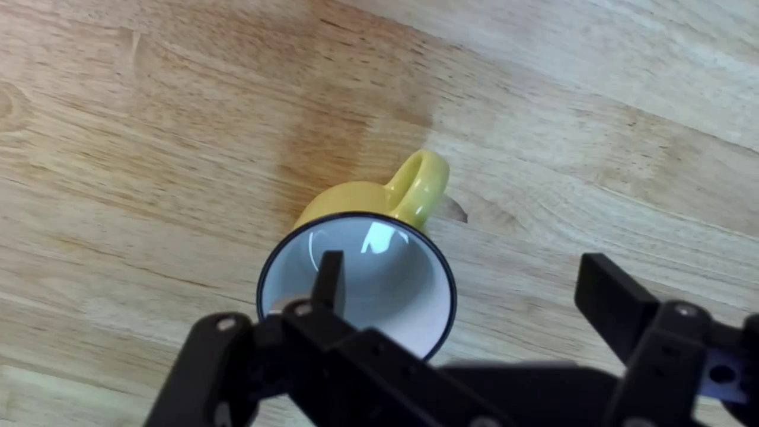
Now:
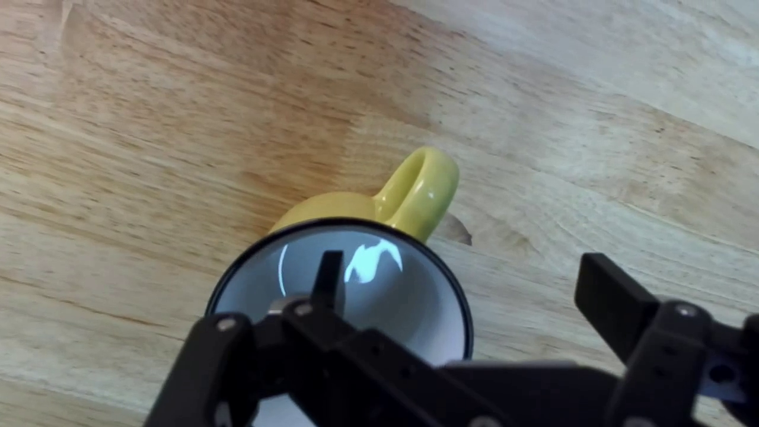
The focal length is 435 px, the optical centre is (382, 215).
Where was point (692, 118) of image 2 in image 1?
[661, 113]
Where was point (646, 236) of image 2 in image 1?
[618, 215]
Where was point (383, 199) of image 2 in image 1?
[392, 189]
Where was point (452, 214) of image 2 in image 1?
[451, 198]
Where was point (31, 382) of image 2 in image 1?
[120, 331]
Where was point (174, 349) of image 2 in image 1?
[228, 306]
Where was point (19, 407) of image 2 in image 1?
[112, 349]
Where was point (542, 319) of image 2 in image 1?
[528, 284]
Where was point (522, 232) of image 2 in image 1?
[510, 211]
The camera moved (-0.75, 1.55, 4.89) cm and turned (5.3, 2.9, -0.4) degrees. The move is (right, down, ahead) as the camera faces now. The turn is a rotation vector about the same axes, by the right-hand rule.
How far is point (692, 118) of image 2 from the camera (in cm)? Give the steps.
Same point in image 1: (661, 113)
Lens distortion: small
With the camera's turn undone = (661, 113) rotated by (-5.3, -2.9, 0.4) degrees = (627, 159)
Parallax in x = 627 - 692 = -65 px
Pixels from centre = 627 - 382 = 245 px
Depth = (focal length · move right - pixels from centre · move ahead) / parallax = (435 · (-0.75) - 245 · 4.89) / (-65) = (-326.25 - 1198.05) / (-65) = -1524.3 / (-65) = 23.5 cm
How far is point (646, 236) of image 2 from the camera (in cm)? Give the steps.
Same point in image 1: (618, 215)
Lens distortion: small
With the camera's turn undone = (618, 215) rotated by (-5.3, -2.9, 0.4) degrees = (591, 256)
Parallax in x = 591 - 646 = -55 px
Pixels from centre = 591 - 382 = 209 px
Depth = (focal length · move right - pixels from centre · move ahead) / parallax = (435 · (-0.75) - 209 · 4.89) / (-55) = (-326.25 - 1022.01) / (-55) = -1348.26 / (-55) = 24.5 cm
